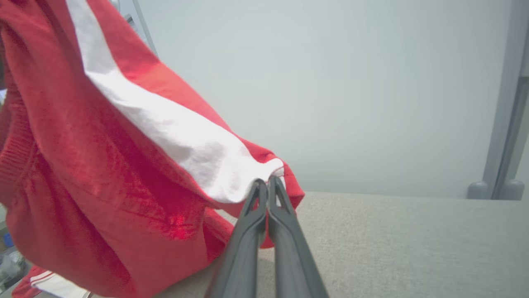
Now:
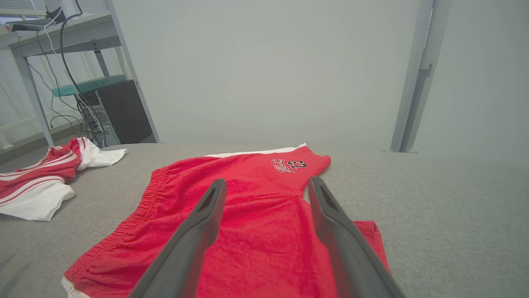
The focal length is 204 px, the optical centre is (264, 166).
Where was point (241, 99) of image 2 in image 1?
[284, 133]
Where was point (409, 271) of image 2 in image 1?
out of view
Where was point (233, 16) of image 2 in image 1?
[272, 49]
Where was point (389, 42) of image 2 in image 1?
[470, 52]
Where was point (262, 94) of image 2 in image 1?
[307, 126]
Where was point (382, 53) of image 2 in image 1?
[463, 66]
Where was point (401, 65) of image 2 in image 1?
[490, 78]
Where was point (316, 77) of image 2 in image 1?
[373, 103]
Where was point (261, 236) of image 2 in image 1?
out of view
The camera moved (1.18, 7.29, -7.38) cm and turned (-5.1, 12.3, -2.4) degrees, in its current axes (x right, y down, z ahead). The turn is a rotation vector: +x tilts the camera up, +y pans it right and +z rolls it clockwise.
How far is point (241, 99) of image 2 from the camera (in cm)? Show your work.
Match in image 1: (284, 133)
Lens distortion: small
Corrected for the turn = (284, 133) rotated by (5.1, -12.3, 2.4) degrees = (242, 114)
Parallax in y = 114 - 99 = 15 px
Pixels from centre = 114 - 166 = -52 px
Depth = (focal length × move down - pixels from centre × move ahead) / parallax = (204 × 7.29 - (-52) × (-7.38)) / 15 = (1487.16 - 383.76) / 15 = 1103.4 / 15 = 73.6 cm
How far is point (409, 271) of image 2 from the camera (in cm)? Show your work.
Match in image 1: out of view, so can't triangulate
Estimated depth ≈ 18.6 cm
